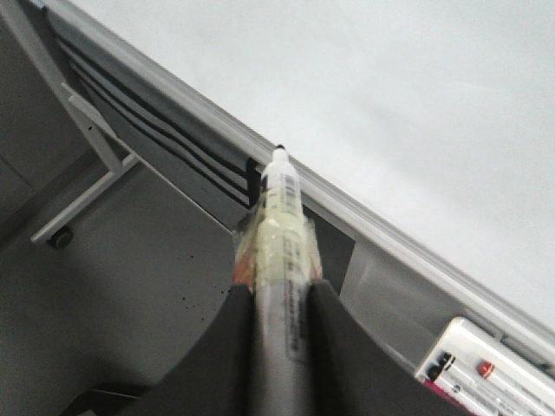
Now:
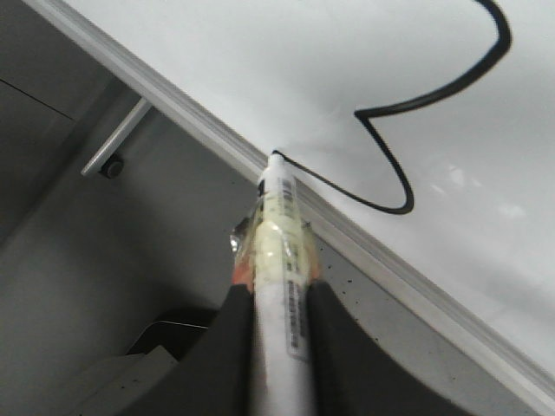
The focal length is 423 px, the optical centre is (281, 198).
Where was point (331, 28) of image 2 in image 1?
[293, 46]
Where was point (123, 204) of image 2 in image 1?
[66, 274]
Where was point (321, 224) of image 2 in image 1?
hidden
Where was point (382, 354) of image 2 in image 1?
on the gripper
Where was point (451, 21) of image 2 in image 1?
[343, 39]
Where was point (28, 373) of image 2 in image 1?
out of view
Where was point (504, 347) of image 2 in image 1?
[376, 222]
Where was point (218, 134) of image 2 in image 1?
[220, 117]
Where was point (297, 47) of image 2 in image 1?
[276, 57]
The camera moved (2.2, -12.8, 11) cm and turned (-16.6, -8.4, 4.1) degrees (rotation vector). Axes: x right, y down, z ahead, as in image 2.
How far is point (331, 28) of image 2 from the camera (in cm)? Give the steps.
Match in image 1: (293, 46)
Lens distortion: small
With the camera's turn undone = (293, 46) rotated by (16.6, 8.4, -4.1) degrees = (346, -120)
Parallax in y = -120 - 28 = -148 px
Pixels from centre = -120 - 198 = -318 px
Depth = (focal length * move down - pixels from centre * move ahead) / parallax = (423 * (-12.8) - (-318) * 11) / (-148) = (-5414.4 - (-3498)) / (-148) = -1916.4 / (-148) = 12.9 cm
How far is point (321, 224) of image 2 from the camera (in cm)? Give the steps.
Match in image 1: hidden, so can't triangulate
Depth: about 18.8 cm
